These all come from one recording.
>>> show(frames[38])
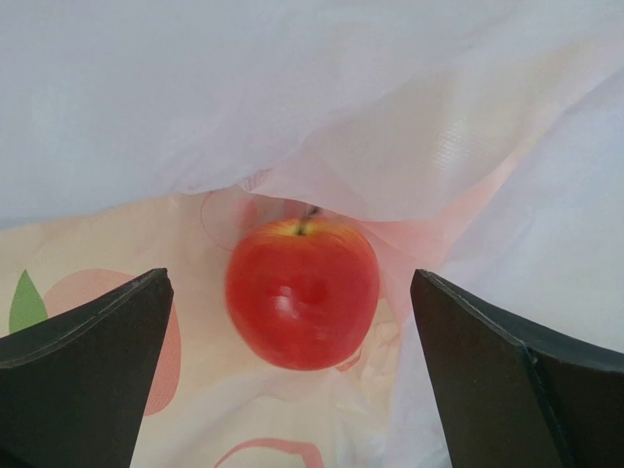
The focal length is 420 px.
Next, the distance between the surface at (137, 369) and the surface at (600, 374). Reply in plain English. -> The straight-line distance between the surface at (137, 369) and the surface at (600, 374) is 0.107 m.
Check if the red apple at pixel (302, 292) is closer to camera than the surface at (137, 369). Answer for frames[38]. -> No
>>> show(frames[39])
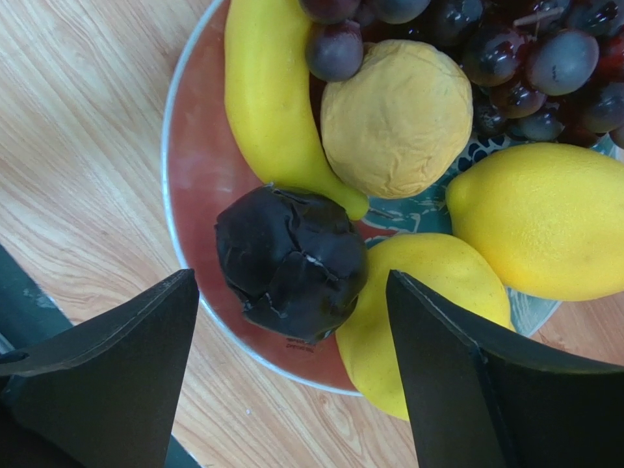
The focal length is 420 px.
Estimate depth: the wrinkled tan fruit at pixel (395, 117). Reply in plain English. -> From the viewpoint of this photo, the wrinkled tan fruit at pixel (395, 117) is 0.145 m away.
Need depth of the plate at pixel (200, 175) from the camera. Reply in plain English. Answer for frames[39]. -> Looking through the camera, the plate at pixel (200, 175) is about 0.177 m away.
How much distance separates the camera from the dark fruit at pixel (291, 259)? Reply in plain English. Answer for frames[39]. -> From where the picture was taken, the dark fruit at pixel (291, 259) is about 0.141 m away.
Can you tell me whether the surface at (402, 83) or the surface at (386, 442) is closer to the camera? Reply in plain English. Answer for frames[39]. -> Of the two, the surface at (402, 83) and the surface at (386, 442), the one nearest the camera is the surface at (402, 83).
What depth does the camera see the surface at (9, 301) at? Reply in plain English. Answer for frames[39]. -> The distance from the camera to the surface at (9, 301) is 0.204 m.
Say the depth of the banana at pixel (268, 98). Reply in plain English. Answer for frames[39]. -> The camera is separated from the banana at pixel (268, 98) by 0.151 m.
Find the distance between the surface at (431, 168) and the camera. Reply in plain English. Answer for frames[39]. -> The range from the camera to the surface at (431, 168) is 0.158 m.
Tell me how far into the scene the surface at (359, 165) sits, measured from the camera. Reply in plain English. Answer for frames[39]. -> The surface at (359, 165) has a depth from the camera of 0.156 m.
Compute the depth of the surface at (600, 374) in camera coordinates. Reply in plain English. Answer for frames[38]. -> Relative to the camera, the surface at (600, 374) sits at a depth of 0.060 m.
